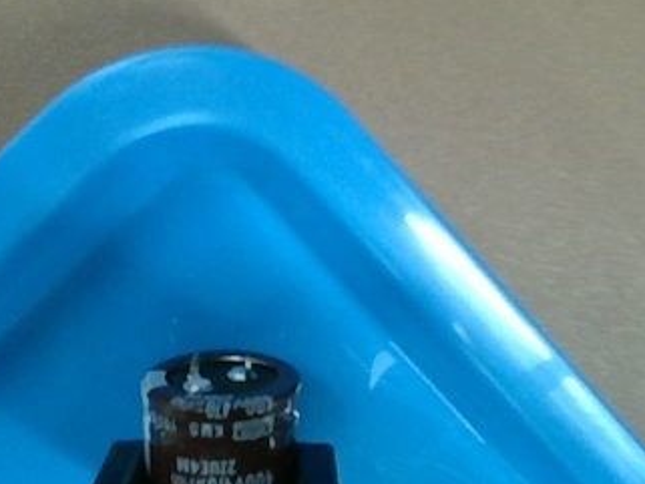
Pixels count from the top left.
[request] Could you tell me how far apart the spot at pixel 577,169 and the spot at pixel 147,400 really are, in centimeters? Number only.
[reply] 10.2
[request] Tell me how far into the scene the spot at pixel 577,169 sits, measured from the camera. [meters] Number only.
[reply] 0.171
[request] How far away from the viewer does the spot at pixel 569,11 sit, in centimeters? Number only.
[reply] 16.4
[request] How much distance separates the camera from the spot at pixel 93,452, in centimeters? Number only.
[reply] 17.1
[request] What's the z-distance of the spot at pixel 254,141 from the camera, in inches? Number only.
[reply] 5.3
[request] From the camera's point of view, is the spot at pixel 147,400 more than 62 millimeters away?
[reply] yes
